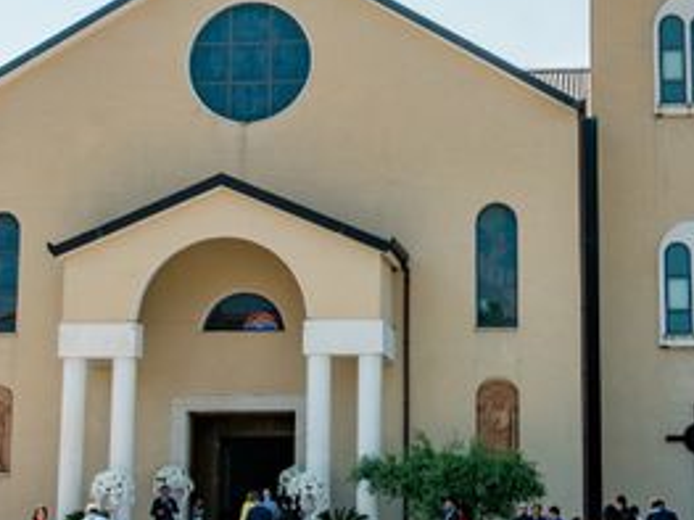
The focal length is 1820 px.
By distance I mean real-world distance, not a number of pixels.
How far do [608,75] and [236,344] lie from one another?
8.45 metres

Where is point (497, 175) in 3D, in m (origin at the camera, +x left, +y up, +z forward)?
(-2.68, 1.51, 32.31)

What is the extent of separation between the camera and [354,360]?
3160cm

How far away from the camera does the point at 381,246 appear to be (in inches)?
1194

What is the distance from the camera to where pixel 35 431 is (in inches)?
1282

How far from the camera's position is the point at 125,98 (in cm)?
3356

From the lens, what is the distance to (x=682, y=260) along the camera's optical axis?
107 feet

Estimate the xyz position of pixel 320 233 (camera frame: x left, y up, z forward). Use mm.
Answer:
(438, 445, 30488)

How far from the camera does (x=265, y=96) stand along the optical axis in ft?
109

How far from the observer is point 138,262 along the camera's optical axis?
3110 centimetres

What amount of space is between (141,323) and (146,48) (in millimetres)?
5180

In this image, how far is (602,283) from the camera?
3280cm

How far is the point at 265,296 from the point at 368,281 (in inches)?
117

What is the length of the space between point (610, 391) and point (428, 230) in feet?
14.3

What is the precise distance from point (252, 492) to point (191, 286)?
3.86 meters

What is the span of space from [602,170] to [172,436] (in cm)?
910

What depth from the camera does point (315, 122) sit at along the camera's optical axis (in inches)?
1298

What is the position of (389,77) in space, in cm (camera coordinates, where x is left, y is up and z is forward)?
(-76, 330, 3285)
